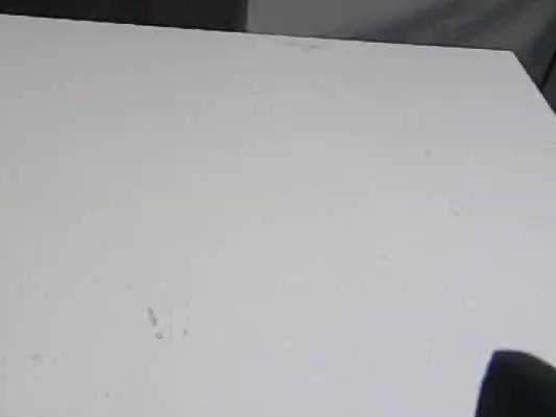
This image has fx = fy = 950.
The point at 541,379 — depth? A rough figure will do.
11 cm.
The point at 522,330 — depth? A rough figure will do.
45 cm.
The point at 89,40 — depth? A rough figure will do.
65 cm.
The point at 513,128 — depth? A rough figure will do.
63 cm.
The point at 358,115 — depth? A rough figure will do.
62 cm.
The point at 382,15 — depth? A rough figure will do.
144 cm.
